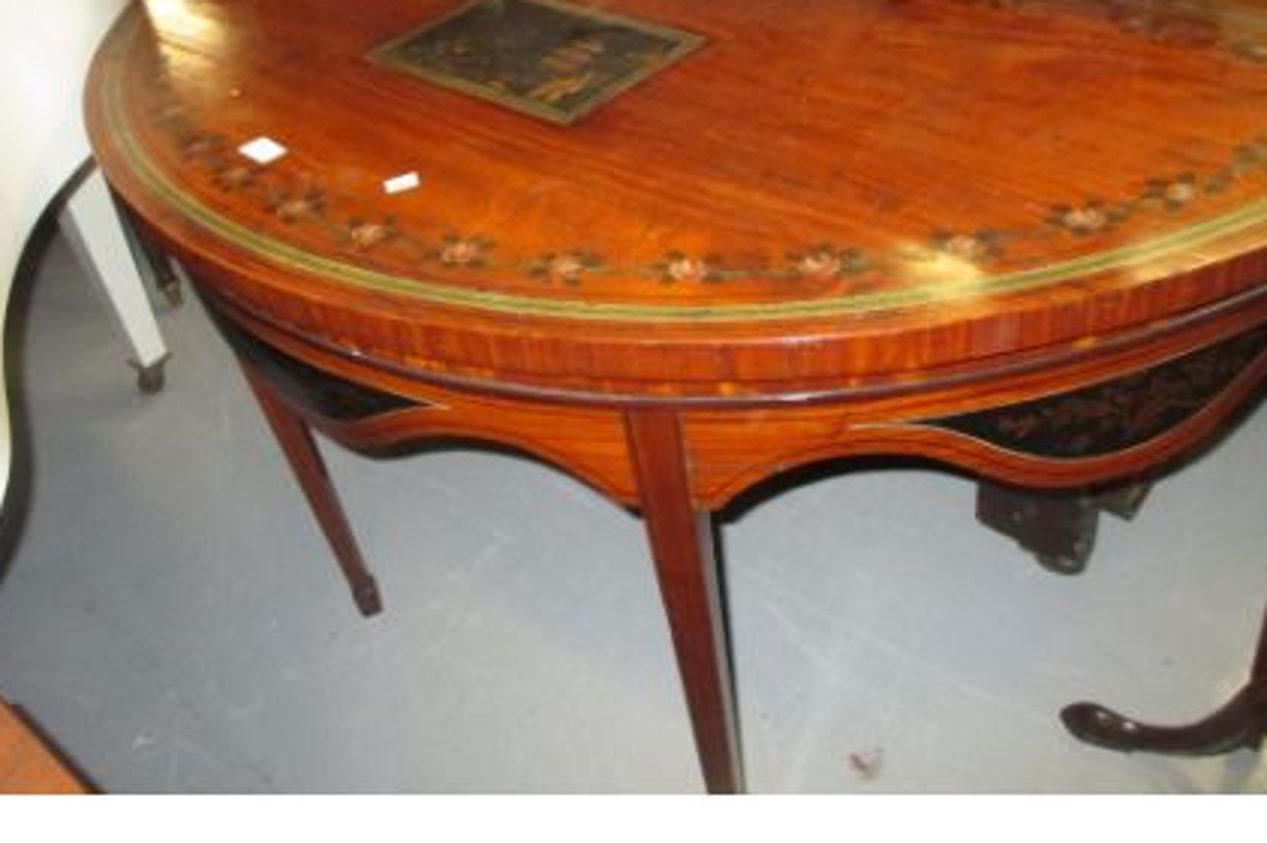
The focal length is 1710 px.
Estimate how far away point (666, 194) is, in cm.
196.9
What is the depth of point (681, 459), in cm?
193.1
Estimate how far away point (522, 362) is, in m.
1.87
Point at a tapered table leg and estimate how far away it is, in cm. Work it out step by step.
Location: (687, 591)
Edges: (651, 410), (729, 793)
Size in the image = √((729 − 651)² + (793 − 410)²) = 391 px
Actual size ≈ 46.5 cm
Depth = focal length × actual size / size in the image = 1710 × 46.5 / 391 = 203.4 cm
